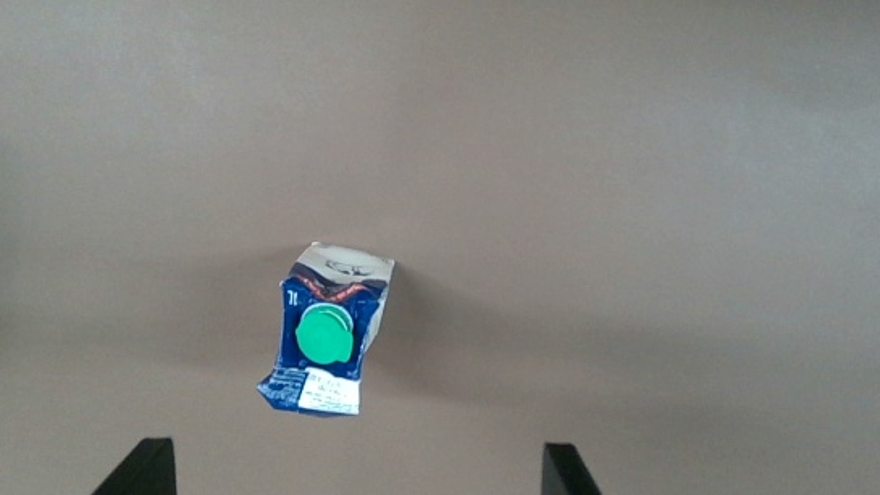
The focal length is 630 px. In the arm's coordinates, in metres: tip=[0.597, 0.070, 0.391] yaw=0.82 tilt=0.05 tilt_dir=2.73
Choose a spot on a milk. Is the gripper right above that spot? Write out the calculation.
Milk: at (325, 326)
Where the gripper would land: (397, 269)
Gap right in the picture ≈ -0.035 m
Gap up in the picture ≈ -0.005 m
Picture right, in the arm's axes = (cos(yaw), sin(yaw)) = (cos(0.82), sin(0.82)) = (0.682, 0.731)
Picture up, in the arm's axes = (-sin(yaw), cos(yaw)) = (-0.731, 0.682)
Move = gap right × picture right + gap up × picture up = -0.035 × (0.682, 0.731) + (-0.005) × (-0.731, 0.682) = (-0.020, -0.029) m
Target = tip + move = (0.597, 0.070) + (-0.020, -0.029) = (0.577, 0.041) m
Distance to move = √((-0.020)² + (-0.029)²) = 0.035 m
Lined up (within 0.02 m)? 0.035 ≥ 0.02, so no
